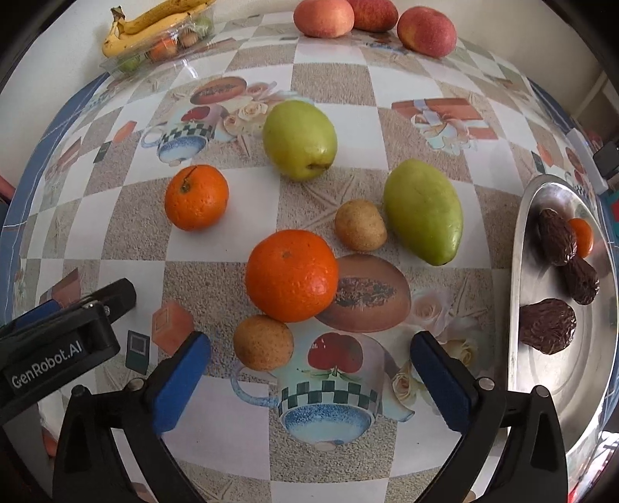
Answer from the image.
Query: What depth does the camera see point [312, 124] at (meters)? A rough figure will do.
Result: 0.10 meters
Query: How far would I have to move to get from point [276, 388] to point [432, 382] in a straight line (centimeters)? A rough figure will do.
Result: 7 centimeters
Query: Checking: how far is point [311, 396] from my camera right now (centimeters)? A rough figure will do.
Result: 10 centimeters
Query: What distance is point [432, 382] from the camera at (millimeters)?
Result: 80 millimeters
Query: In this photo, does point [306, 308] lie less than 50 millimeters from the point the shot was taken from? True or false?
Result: false
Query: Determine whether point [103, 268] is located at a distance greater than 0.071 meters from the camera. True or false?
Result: true
